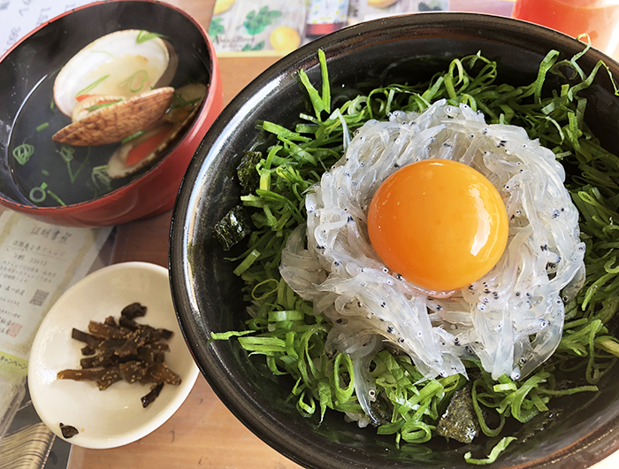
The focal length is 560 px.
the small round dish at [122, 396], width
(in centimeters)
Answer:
7.7 cm
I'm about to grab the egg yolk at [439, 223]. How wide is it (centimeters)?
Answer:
4.2 cm
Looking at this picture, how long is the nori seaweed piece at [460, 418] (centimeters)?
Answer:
1.7 cm
